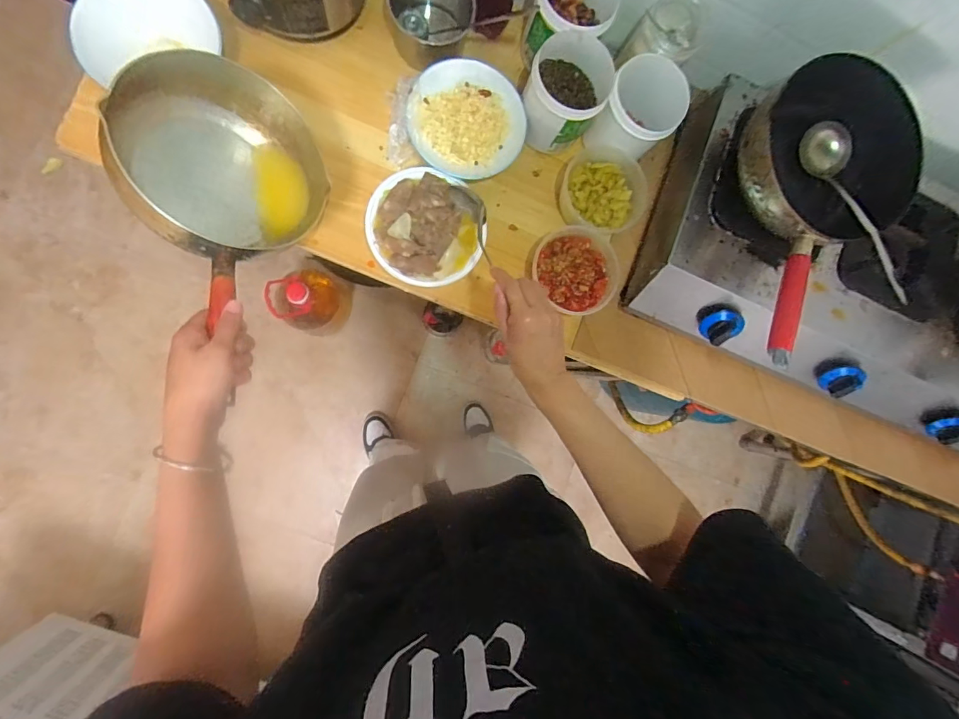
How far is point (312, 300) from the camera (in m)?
1.105
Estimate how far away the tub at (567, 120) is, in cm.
65.2
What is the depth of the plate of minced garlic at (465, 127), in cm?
66.2
